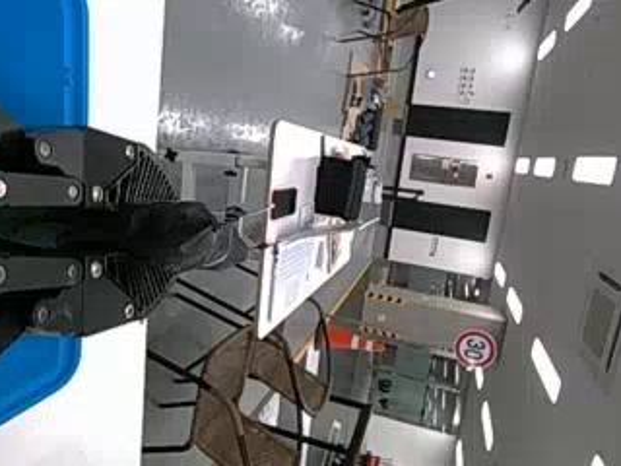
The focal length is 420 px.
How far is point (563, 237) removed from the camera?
5066 millimetres

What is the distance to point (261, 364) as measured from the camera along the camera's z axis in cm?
205.0

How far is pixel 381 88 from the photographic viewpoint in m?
5.553

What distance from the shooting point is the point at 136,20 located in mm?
475

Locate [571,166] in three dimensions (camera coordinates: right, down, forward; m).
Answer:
(3.285, -0.844, 5.219)

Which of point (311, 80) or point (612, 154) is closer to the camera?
point (311, 80)

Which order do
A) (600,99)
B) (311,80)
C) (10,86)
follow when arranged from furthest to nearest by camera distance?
(600,99) → (311,80) → (10,86)

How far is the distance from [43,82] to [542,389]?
5.881 m

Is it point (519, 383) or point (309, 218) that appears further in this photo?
point (519, 383)

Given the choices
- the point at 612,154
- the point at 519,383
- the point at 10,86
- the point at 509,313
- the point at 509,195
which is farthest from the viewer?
the point at 509,195

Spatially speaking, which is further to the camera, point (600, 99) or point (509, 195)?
point (509, 195)

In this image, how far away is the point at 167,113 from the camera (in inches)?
71.98

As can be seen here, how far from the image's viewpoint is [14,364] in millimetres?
329

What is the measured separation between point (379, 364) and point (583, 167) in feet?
20.197

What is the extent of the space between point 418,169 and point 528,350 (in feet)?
14.605

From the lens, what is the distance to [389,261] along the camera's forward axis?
926.8cm

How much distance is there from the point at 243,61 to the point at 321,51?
1374 mm

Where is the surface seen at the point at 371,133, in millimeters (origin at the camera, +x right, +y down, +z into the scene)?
(797, -1302, 5452)

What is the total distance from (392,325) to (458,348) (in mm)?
2728

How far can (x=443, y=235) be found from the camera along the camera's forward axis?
8.969 meters

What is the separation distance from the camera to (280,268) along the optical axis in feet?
3.985

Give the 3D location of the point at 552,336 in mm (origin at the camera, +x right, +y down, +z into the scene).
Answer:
(2860, 1231, 4921)

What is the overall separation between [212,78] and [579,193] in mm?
4522
